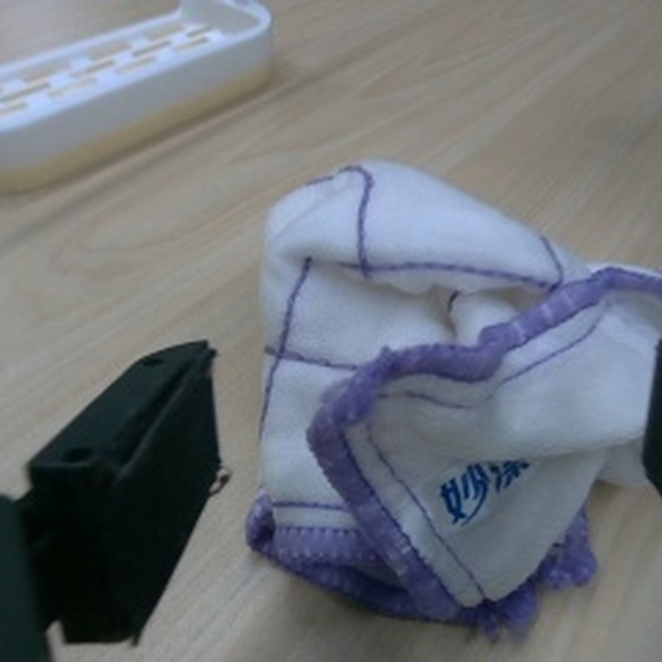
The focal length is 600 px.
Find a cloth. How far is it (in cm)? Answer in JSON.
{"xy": [431, 387], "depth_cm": 10.3}
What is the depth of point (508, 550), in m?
0.121
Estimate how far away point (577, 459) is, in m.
0.126
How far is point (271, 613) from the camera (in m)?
0.131
